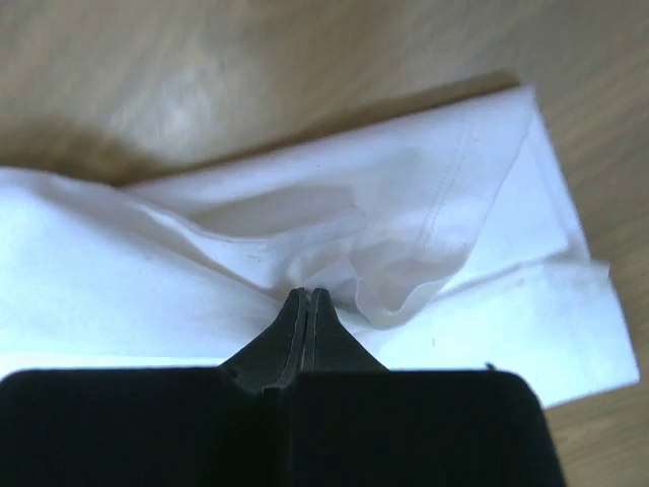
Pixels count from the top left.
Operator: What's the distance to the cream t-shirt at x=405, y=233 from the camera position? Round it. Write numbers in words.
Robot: Eighteen centimetres.
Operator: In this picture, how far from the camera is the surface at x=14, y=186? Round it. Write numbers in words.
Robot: Fifteen centimetres.
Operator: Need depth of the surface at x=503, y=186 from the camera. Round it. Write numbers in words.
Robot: Seventeen centimetres.
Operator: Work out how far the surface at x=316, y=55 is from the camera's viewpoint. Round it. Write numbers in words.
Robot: Thirteen centimetres.
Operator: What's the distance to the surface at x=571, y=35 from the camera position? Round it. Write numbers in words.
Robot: Thirteen centimetres.
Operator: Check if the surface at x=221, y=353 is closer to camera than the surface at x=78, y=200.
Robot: No.
